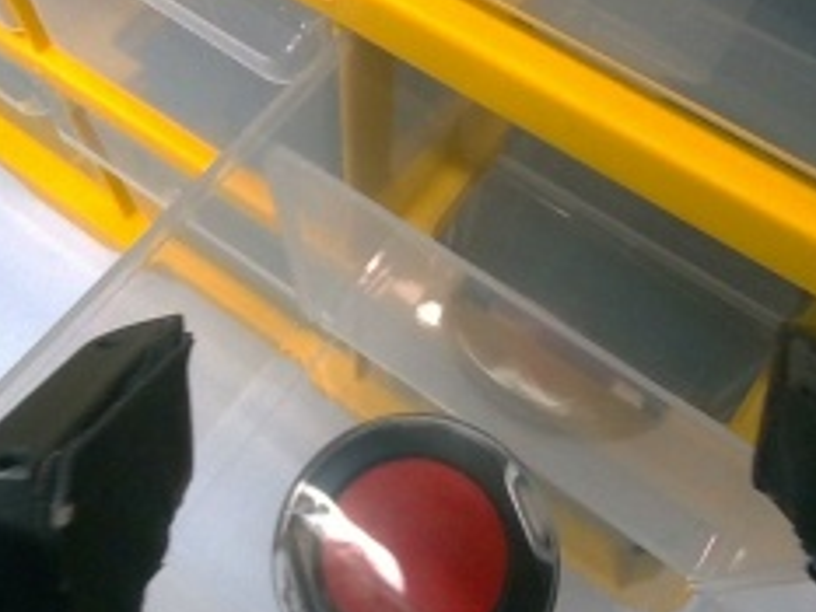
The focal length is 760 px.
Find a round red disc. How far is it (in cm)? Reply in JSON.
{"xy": [418, 540], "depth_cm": 16.6}
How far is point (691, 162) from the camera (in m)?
0.108
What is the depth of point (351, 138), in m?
0.162
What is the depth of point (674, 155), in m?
0.109
